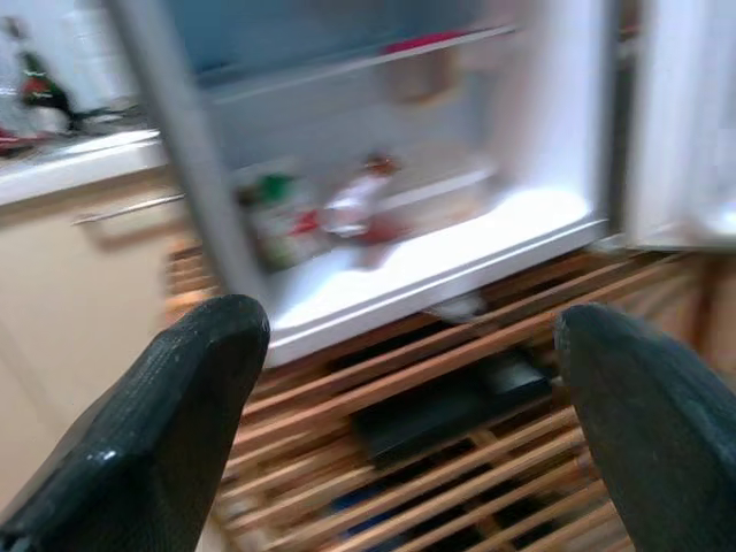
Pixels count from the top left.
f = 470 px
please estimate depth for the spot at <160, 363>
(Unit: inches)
The range from the camera to the spot at <160, 363> is 2.7 inches.
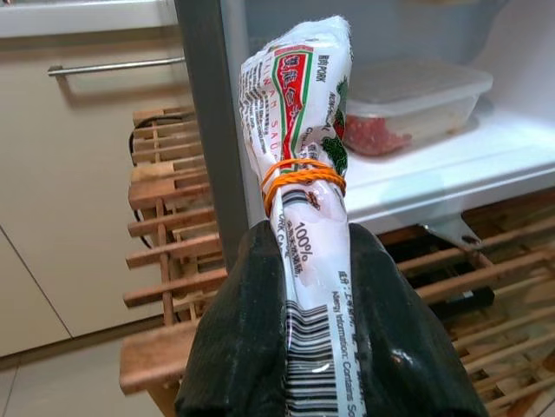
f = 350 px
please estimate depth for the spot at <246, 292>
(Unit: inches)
The range from the camera to the spot at <246, 292> is 2.5 inches.
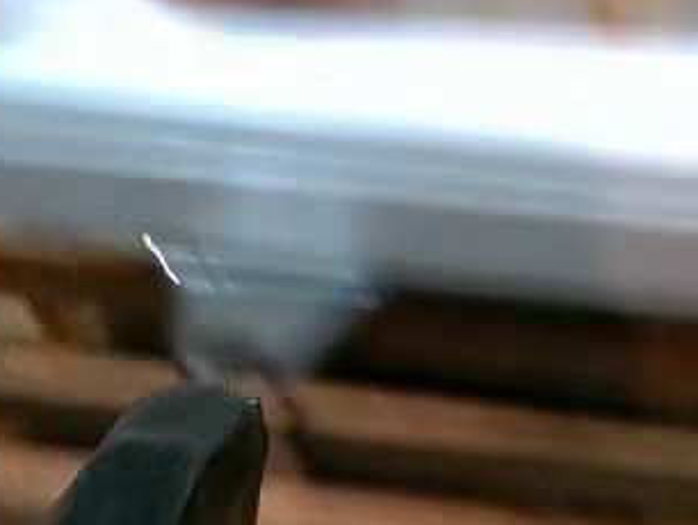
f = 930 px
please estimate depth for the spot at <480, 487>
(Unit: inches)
The range from the camera to the spot at <480, 487> is 6.8 inches.
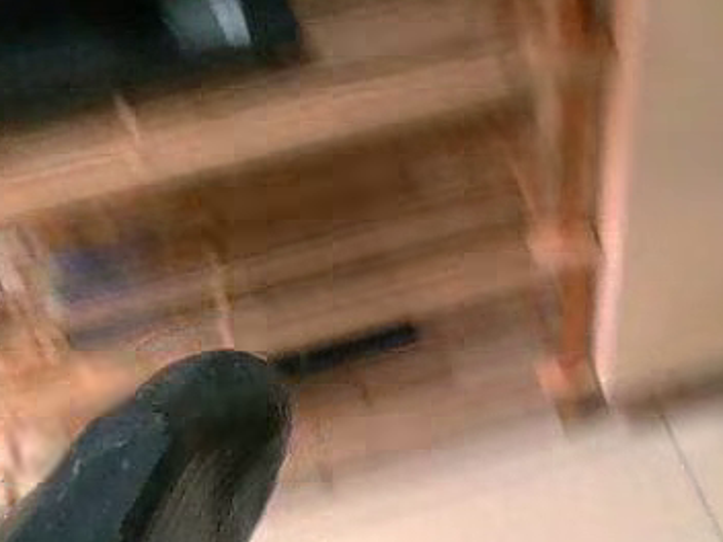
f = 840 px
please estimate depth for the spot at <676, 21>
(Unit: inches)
The range from the camera to the spot at <676, 21> is 19.0 inches.
